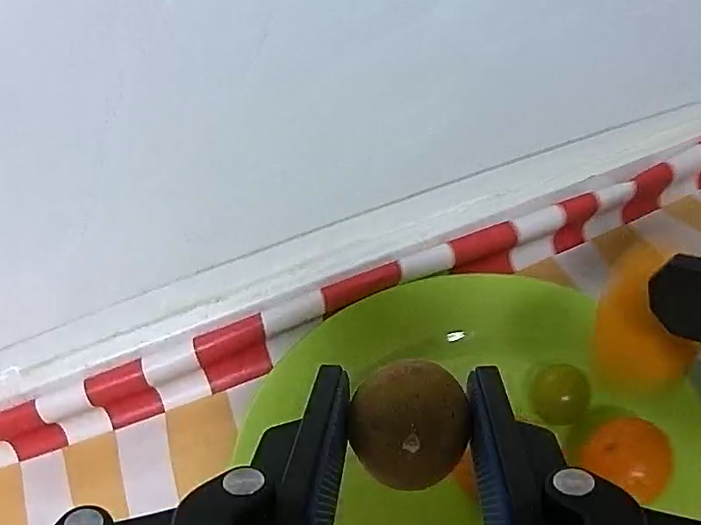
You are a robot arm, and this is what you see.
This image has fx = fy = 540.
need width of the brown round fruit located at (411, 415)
2.6cm
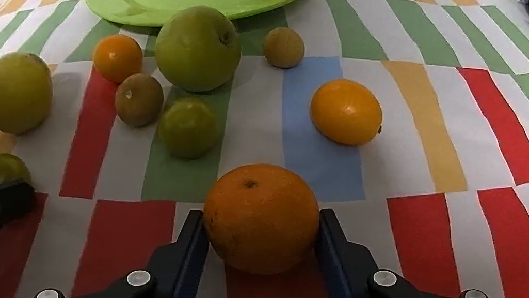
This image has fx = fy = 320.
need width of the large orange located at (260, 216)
3.9cm
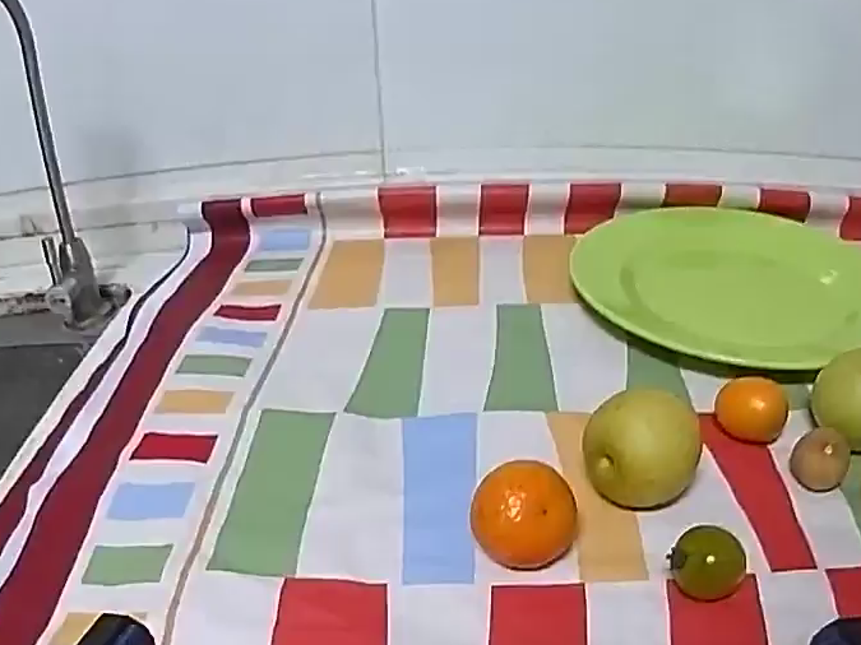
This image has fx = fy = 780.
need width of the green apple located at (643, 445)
4.9cm
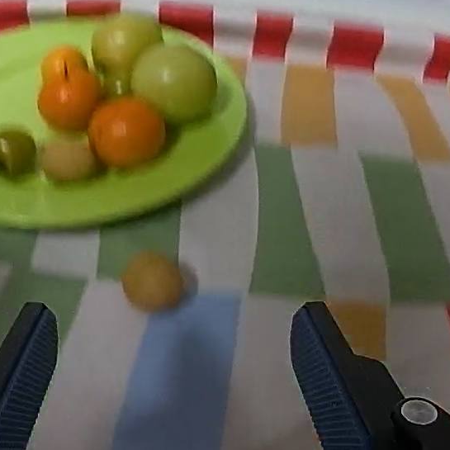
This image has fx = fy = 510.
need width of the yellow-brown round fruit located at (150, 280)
2.6cm
